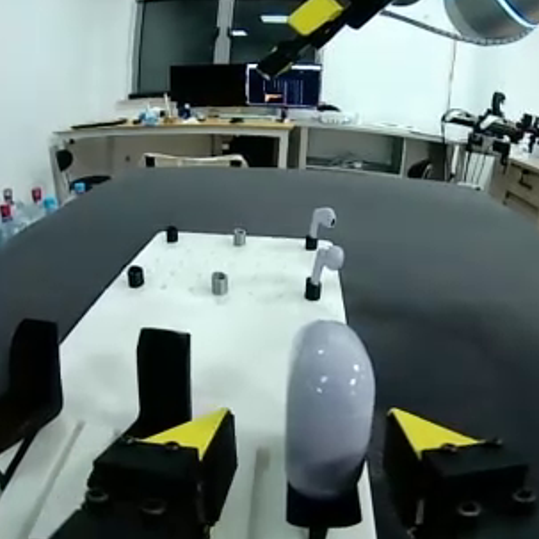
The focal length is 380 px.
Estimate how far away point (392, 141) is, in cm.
259.9
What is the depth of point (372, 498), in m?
0.121
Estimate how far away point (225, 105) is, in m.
2.366
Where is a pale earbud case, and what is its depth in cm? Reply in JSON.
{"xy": [329, 406], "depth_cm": 9.0}
